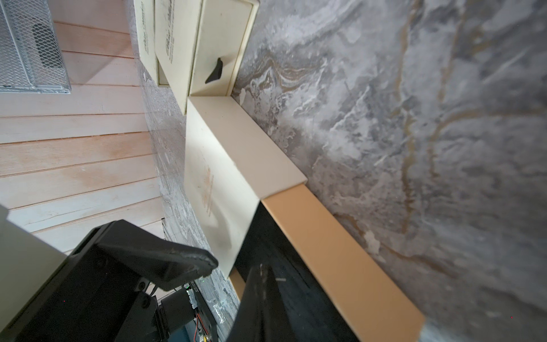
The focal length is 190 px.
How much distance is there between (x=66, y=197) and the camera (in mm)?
493

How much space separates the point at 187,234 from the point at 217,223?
28.6 centimetres

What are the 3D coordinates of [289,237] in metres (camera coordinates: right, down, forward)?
(0.011, 0.026, 0.079)

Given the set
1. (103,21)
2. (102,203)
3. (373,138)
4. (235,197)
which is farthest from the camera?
(102,203)

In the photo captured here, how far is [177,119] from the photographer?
28.0cm

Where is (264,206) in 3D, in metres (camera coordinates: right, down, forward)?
(0.001, 0.016, 0.091)

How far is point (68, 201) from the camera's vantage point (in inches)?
19.60

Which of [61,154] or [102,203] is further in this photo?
[102,203]

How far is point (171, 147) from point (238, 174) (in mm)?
290

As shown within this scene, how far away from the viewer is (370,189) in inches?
3.23

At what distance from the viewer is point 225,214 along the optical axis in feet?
0.392

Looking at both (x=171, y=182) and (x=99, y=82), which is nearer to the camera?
(x=171, y=182)

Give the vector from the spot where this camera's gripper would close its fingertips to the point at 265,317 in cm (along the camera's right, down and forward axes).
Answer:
(0.0, -0.5, -3.2)

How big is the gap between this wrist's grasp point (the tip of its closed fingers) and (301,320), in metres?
0.033

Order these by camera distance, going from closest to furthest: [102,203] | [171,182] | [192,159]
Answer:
[192,159], [171,182], [102,203]

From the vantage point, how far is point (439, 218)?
0.066 metres

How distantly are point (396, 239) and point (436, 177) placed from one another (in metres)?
0.028

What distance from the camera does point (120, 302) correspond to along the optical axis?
0.126m

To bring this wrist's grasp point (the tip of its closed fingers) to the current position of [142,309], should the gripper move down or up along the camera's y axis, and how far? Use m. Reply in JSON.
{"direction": "down", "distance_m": 0.041}

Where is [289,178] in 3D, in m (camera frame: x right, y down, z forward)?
(0.014, 0.005, 0.103)

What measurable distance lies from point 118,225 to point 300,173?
12.4 centimetres

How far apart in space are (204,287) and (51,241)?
1.544 feet

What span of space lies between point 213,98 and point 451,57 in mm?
128

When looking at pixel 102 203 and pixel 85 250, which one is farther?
pixel 102 203

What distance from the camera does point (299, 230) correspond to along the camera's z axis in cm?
8.3

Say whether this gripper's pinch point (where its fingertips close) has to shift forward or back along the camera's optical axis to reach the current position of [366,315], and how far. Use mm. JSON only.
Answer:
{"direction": "back", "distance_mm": 29}

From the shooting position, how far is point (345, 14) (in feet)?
0.252
